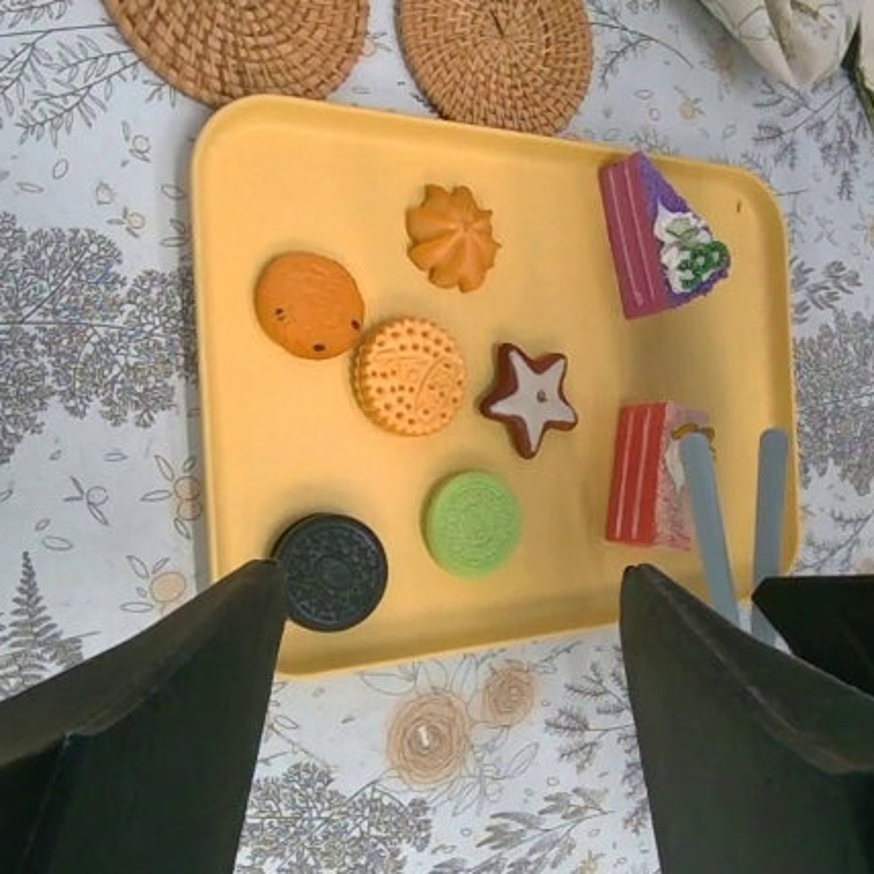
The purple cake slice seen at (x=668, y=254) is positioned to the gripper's right.
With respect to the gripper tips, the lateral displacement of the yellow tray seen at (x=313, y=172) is 5.9 centimeters left.
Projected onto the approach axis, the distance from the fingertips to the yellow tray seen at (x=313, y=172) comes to 23.1 centimeters.
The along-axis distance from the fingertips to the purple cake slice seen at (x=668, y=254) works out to 24.2 centimeters.
